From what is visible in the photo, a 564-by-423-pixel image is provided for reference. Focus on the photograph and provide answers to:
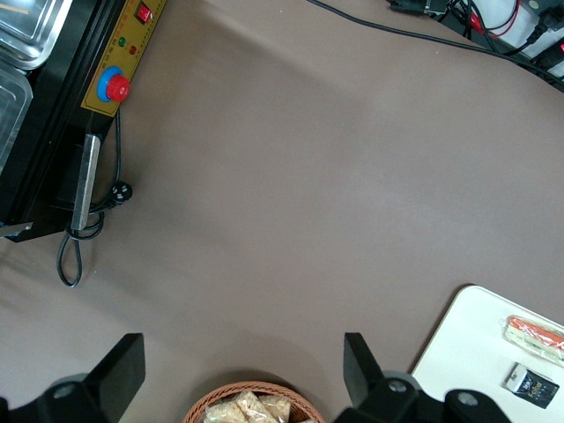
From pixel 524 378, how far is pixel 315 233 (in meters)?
0.434

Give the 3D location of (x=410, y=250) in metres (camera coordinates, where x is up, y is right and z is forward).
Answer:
(-0.060, 0.218, 0.593)

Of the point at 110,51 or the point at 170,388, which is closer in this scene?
the point at 110,51

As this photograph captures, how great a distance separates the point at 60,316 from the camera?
615 millimetres

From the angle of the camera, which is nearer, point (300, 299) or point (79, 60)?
point (79, 60)

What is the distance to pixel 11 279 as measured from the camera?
60.8cm

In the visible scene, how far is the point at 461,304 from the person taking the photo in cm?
59.5

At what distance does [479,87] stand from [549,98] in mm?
116

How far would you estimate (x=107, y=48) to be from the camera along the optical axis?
17.35 inches

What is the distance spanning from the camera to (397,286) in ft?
1.969

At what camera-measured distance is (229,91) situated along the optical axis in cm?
56.5

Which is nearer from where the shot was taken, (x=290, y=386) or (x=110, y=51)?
(x=110, y=51)

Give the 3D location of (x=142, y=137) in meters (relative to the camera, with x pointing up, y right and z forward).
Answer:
(0.132, -0.240, 0.575)

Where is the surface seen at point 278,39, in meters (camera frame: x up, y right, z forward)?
(0.288, -0.010, 0.554)

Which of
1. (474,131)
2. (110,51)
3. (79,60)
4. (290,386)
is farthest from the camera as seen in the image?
(290,386)

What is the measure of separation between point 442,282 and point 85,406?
611 millimetres

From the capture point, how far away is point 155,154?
1.898ft

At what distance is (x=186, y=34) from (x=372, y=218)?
0.432 meters

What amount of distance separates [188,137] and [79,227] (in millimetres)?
218

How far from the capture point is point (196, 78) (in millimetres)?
562

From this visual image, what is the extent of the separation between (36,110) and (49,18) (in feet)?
0.360

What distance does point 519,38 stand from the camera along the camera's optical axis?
1.815 feet

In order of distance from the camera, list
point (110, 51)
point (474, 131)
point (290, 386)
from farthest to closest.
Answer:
1. point (290, 386)
2. point (474, 131)
3. point (110, 51)
